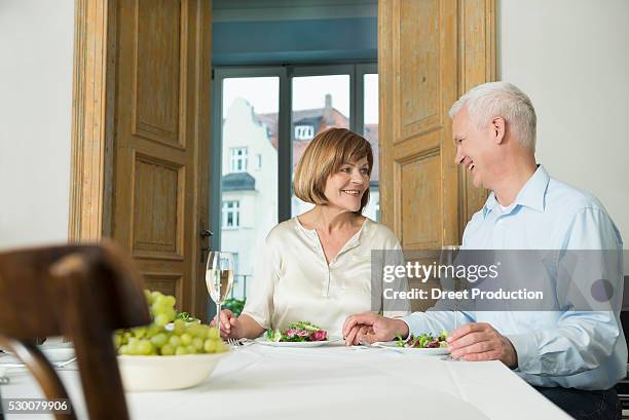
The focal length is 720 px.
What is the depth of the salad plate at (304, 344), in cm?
161.5
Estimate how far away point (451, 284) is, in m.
1.995
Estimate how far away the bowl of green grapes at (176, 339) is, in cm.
95.0
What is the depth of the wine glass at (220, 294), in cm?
150.8
